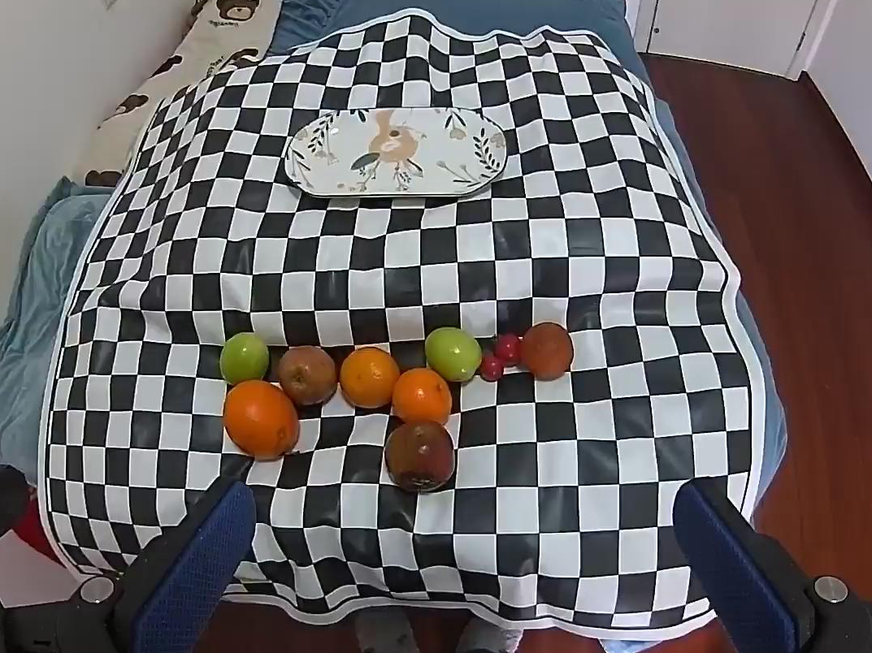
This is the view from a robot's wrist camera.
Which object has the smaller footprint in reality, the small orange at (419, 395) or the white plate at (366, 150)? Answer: small orange
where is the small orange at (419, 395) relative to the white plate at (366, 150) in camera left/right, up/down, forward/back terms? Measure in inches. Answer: right 3.3, down 11.6, back 4.8
